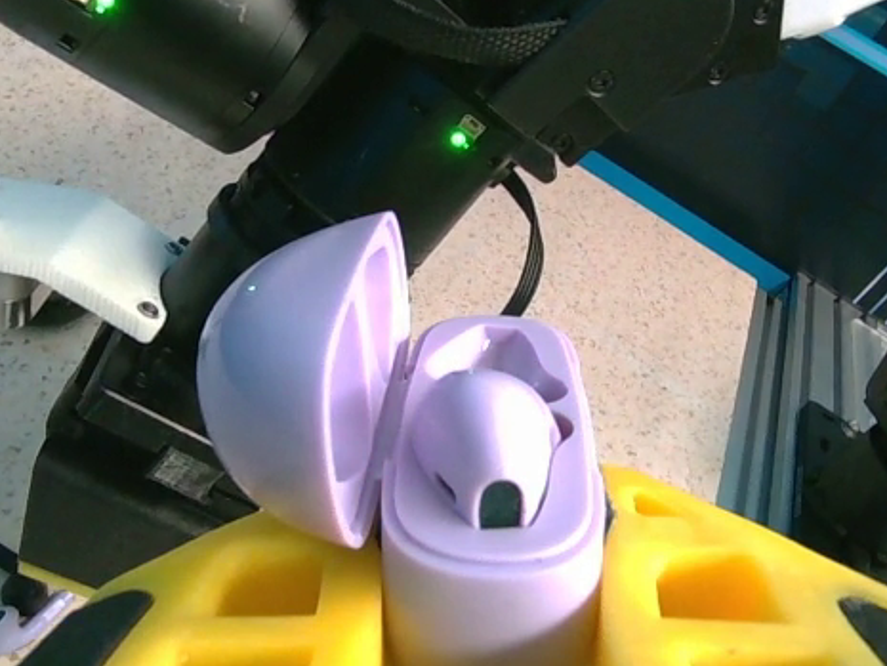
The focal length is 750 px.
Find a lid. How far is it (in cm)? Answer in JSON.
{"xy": [304, 338], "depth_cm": 6.8}
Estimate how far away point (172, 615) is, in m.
0.06
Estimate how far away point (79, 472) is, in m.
0.19
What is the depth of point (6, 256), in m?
0.18
